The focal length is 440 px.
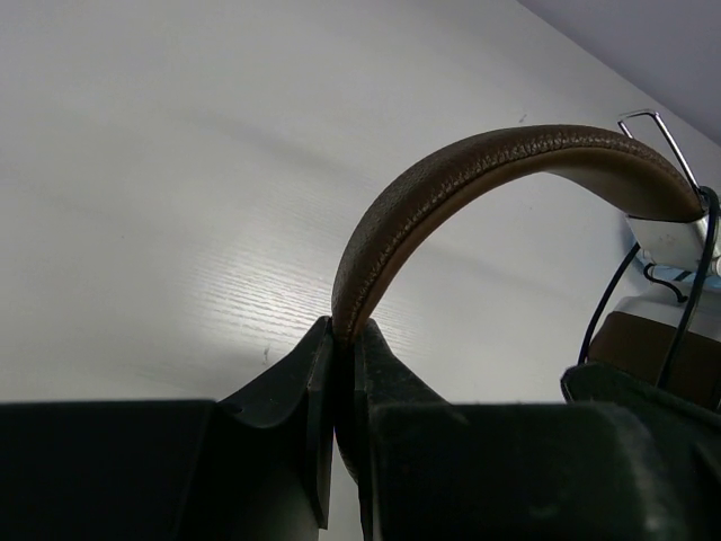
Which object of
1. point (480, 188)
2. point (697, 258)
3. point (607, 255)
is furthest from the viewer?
point (607, 255)

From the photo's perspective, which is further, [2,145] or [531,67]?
[531,67]

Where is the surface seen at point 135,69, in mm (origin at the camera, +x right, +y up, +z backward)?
(-153, 139, -292)

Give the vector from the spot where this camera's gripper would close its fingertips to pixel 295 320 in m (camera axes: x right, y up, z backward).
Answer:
(-0.039, -0.013, -0.144)

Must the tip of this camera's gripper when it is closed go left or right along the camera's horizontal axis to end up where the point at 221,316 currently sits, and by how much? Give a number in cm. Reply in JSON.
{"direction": "left", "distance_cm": 8.2}

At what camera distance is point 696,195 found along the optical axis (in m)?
0.138

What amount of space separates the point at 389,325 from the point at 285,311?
0.261ft

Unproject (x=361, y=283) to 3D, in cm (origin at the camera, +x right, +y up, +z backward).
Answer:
(-0.1, -0.2, -11.8)

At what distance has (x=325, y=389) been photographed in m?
0.094

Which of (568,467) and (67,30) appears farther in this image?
(67,30)

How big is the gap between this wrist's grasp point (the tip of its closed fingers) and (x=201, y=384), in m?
0.145

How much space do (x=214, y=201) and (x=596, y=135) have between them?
235mm

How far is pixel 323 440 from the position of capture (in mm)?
92

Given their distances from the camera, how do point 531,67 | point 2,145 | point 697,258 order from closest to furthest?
point 697,258 < point 2,145 < point 531,67

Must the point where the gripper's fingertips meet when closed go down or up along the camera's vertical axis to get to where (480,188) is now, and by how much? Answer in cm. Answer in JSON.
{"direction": "up", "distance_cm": 4.0}

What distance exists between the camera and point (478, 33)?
0.495 metres

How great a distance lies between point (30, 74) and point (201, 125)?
9.7 centimetres

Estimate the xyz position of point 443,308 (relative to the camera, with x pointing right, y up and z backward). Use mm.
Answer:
(64, -25, -355)

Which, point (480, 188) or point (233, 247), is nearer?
point (480, 188)

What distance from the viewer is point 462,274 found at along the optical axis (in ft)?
1.232

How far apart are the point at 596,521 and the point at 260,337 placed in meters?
0.264

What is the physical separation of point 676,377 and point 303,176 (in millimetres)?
259

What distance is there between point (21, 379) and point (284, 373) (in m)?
0.199

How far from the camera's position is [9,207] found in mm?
236

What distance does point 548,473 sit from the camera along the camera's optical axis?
31 millimetres

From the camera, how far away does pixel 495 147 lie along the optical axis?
0.394 ft

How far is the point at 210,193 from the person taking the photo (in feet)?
0.955
